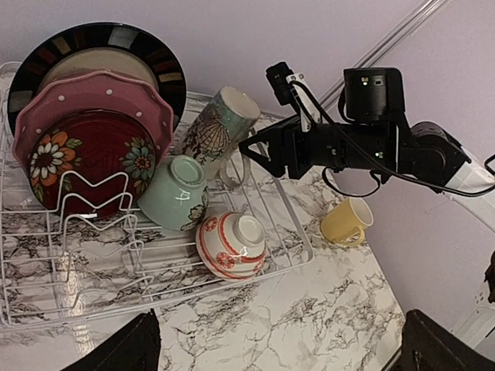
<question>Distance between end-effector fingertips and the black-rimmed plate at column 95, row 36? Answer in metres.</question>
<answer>Approx. 0.302 m.</answer>
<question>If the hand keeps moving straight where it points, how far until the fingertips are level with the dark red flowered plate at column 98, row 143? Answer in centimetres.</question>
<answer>Approx. 21.5 cm.</answer>
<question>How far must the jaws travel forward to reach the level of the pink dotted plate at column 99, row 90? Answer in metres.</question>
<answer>Approx. 0.202 m.</answer>
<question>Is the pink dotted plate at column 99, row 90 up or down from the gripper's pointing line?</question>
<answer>Up.</answer>
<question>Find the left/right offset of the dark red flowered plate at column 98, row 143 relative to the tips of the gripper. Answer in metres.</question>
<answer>Left: 0.202 m.</answer>
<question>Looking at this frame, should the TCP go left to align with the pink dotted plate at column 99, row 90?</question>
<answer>Yes.</answer>
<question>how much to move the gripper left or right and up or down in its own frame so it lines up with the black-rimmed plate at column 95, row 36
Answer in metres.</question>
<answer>Left: 0.183 m, up: 0.120 m.</answer>
